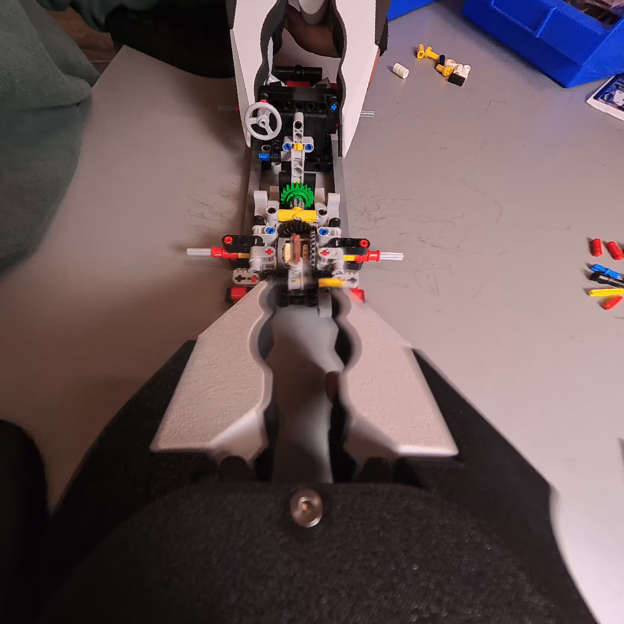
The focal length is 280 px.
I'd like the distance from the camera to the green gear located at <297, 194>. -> I'd estimate 0.179 m.
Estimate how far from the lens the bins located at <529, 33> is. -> I'd estimate 0.302 m.
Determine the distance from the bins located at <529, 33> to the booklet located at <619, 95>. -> I get 0.121 m.
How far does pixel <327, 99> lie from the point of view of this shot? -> The depth is 0.195 m.
